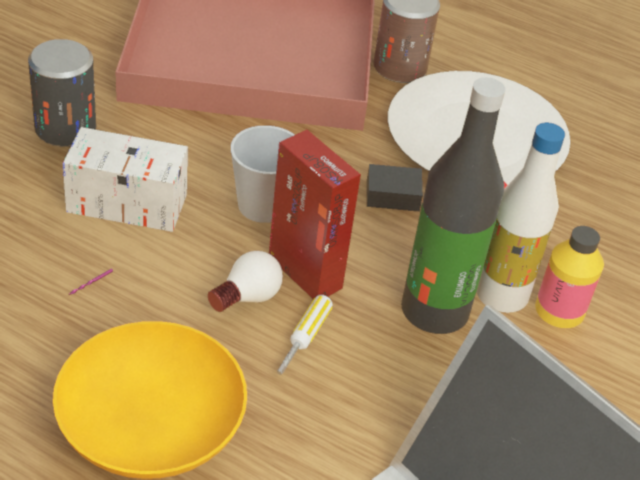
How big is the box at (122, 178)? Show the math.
True size: about 14.1 cm
Endpoints: (63, 167), (186, 190)
Apparent size = sqrt((186 - 63)^2 + (190 - 167)^2) = 125 px
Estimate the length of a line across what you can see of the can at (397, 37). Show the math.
True size: about 7.2 cm
Endpoints: (378, 35), (432, 43)
Apparent size = sqrt((432 - 378)^2 + (43 - 35)^2) = 55 px
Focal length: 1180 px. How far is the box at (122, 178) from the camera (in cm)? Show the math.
Depth = focal length * true size / apparent size = 1180 * 14.1 / 125 = 133.1 cm
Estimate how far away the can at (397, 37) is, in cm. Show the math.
Depth = focal length * true size / apparent size = 1180 * 7.2 / 55 = 154.5 cm
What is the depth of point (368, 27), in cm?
166.1
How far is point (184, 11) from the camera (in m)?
1.646
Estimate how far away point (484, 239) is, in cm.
117.9
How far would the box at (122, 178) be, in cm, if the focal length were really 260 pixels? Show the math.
Depth = focal length * true size / apparent size = 260 * 14.1 / 125 = 29.3 cm
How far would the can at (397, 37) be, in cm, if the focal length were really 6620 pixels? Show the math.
Depth = focal length * true size / apparent size = 6620 * 7.2 / 55 = 866.6 cm
